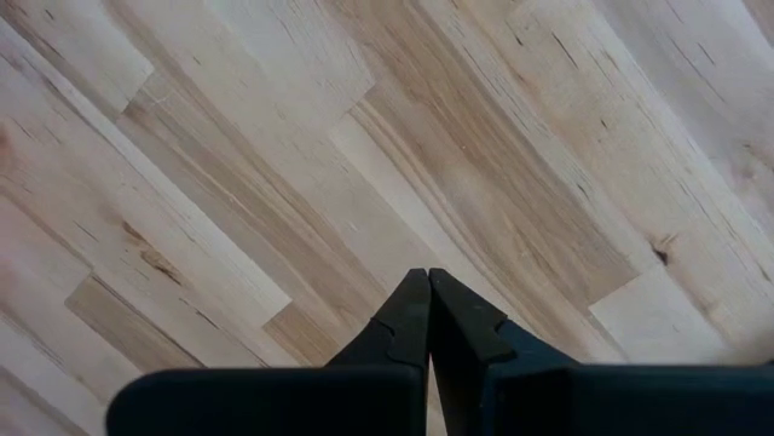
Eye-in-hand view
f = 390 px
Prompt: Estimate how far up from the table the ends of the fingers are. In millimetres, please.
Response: 108

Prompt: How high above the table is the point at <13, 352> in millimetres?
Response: 0

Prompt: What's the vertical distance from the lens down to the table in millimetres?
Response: 207

